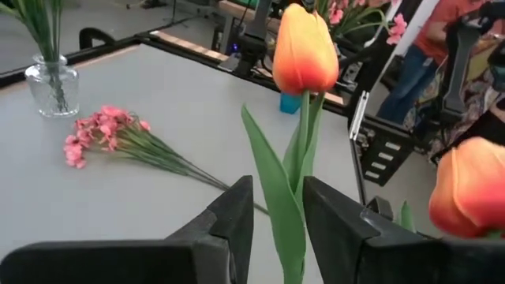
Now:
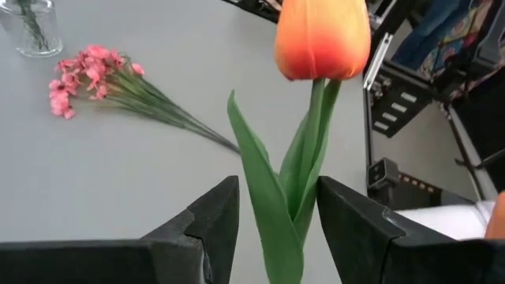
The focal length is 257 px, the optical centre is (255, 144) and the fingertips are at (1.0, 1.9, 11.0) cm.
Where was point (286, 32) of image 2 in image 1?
[279, 58]
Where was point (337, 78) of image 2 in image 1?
[317, 89]
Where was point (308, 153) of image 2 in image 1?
[302, 146]
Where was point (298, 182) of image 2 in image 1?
[296, 172]
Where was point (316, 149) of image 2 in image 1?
[307, 143]
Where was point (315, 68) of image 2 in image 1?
[301, 81]
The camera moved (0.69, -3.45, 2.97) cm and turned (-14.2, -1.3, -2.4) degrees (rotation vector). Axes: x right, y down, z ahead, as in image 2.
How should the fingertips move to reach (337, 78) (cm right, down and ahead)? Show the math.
Match in image 1: (317, 89)
Lens distortion: small
Without the rotation = (317, 89) rotated by (14.2, 1.3, 2.4) degrees = (333, 20)
Shift in y = 20 - 78 = -58 px
Pixels from centre = 20 - 144 = -124 px
Depth = (focal length * move down - pixels from centre * move ahead) / shift = (257 * (-3.45) - (-124) * 2.97) / (-58) = (-886.65 - (-368.28)) / (-58) = -518.37 / (-58) = 8.9 cm
Right of the camera = (x - centre x) * depth / focal length = (337 - 255) * 8.9 / 257 = 2.8 cm
Down from the camera = (y - centre y) * depth / focal length = (78 - 144) * 8.9 / 257 = -2.3 cm
From the fingertips = (right, down, depth) - fingertips = (2.8, -2.3, 8.9) - (1.0, 1.9, 11.0) = (1.8, -4.2, -2.1) cm
If I closed now, would that point be between the fingertips? no
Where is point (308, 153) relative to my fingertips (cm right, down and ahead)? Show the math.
Match in image 1: (302, 146)
Lens distortion: small
Without the rotation = (302, 146) rotated by (14.2, 1.3, 2.4) degrees = (311, 83)
Shift in y = 83 - 153 = -70 px
Pixels from centre = 83 - 144 = -61 px
Depth = (focal length * move down - pixels from centre * move ahead) / shift = (257 * (-3.45) - (-61) * 2.97) / (-70) = (-886.65 - (-181.17)) / (-70) = -705.48 / (-70) = 10.1 cm
Right of the camera = (x - centre x) * depth / focal length = (308 - 255) * 10.1 / 257 = 2.1 cm
Down from the camera = (y - centre y) * depth / focal length = (153 - 144) * 10.1 / 257 = 0.4 cm
From the fingertips = (right, down, depth) - fingertips = (2.1, 0.4, 10.1) - (1.0, 1.9, 11.0) = (1.1, -1.5, -0.9) cm
If I closed now, would that point be between the fingertips? maybe
